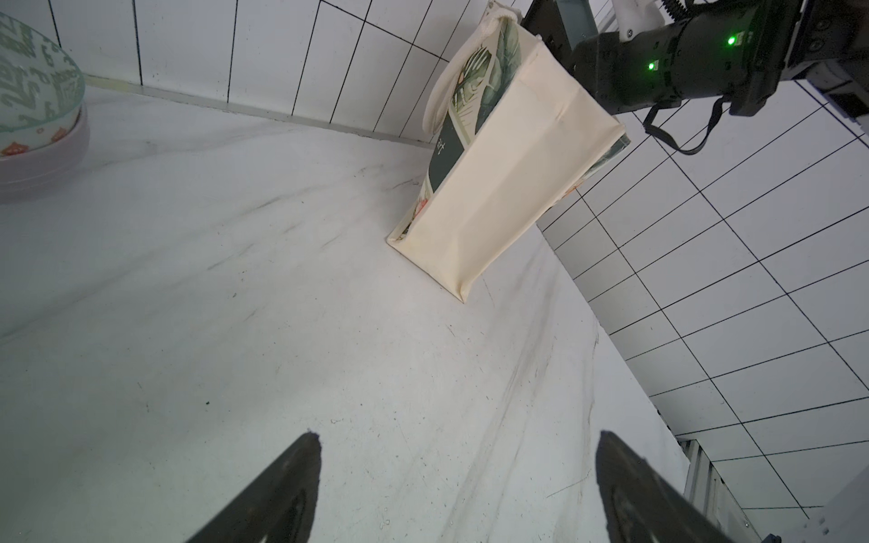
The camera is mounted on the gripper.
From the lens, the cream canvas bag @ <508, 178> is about 33.4 cm away.
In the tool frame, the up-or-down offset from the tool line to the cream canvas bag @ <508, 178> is 2.4 cm up.
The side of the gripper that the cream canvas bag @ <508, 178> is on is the right.
